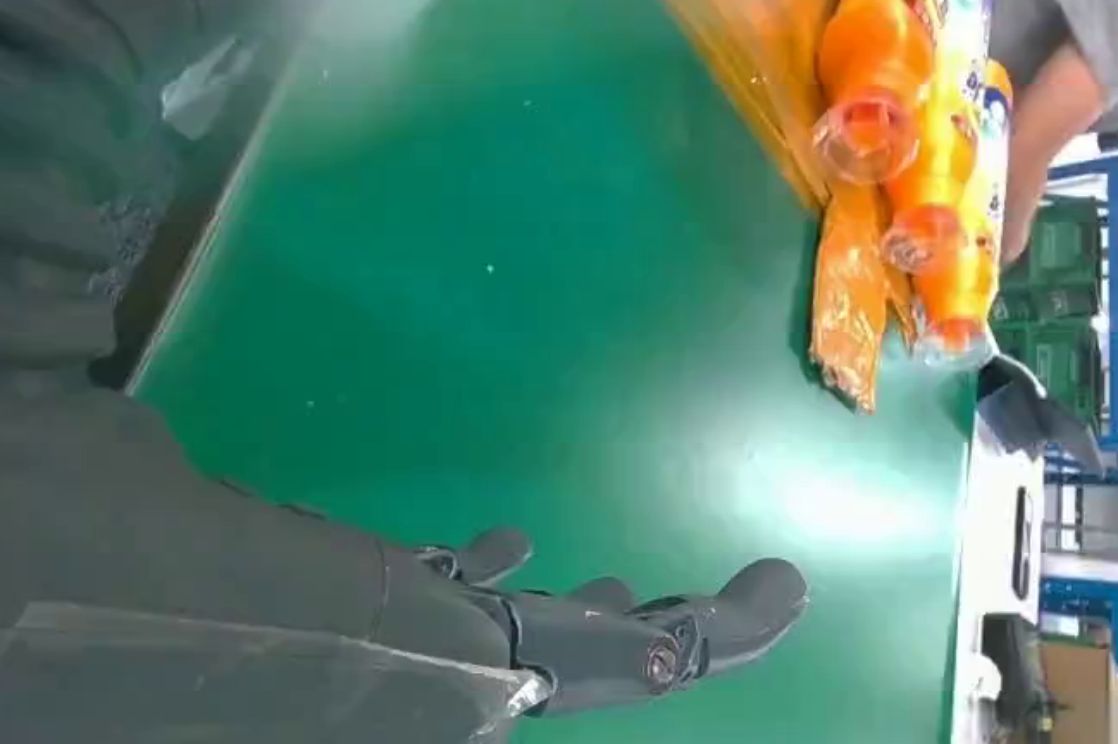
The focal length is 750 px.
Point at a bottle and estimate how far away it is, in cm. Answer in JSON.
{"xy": [875, 47], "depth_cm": 46.4}
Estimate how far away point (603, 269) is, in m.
0.319
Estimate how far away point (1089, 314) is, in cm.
251.8
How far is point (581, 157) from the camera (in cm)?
30.9
